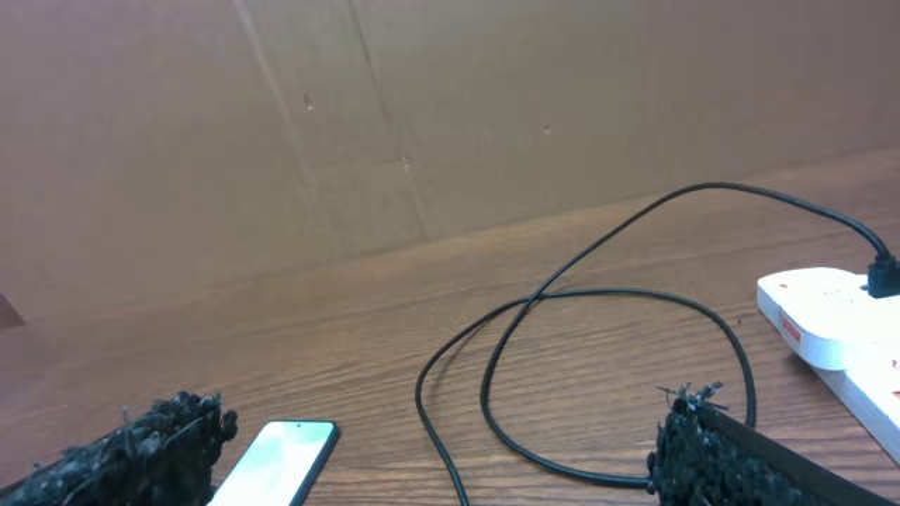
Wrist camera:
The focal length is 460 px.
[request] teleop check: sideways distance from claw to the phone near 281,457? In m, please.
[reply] 0.127 m left
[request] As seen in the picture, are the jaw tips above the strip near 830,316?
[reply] no
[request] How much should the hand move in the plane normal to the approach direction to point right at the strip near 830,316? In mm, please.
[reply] 218 mm right, 70 mm down
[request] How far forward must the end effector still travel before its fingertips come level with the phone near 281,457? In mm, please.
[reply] 179 mm
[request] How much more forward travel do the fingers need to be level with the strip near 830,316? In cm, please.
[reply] 14.8 cm
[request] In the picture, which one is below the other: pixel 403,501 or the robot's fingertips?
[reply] pixel 403,501
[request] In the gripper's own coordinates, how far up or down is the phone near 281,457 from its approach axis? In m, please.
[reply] 0.218 m down
